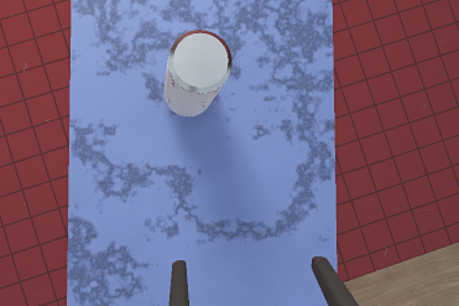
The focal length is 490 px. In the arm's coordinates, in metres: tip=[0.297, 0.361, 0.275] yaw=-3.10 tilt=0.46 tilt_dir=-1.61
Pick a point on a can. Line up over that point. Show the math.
Can: at (196, 72)
Going straight down, the gripper lands at: (182, 216)
Error right in the picture ≈ 0.005 m
Error up in the picture ≈ 0.123 m
Picture right, in the arm's axes = (cos(yaw), sin(yaw)) = (cos(-3.10), sin(-3.10)) = (-0.999, -0.042)
Picture up, in the arm's axes = (-sin(yaw), cos(yaw)) = (0.042, -0.999)
Move = error right × picture right + error up × picture up = 0.005 × (-0.999, -0.042) + 0.123 × (0.042, -0.999) = (0.000, -0.123) m
Target = tip + move = (0.297, 0.361) + (0.000, -0.123) = (0.297, 0.238) m
Distance to move = √(0.000² + (-0.123)²) = 0.123 m
Lined up already (within 0.02 m)? 0.123 ≥ 0.02, so no
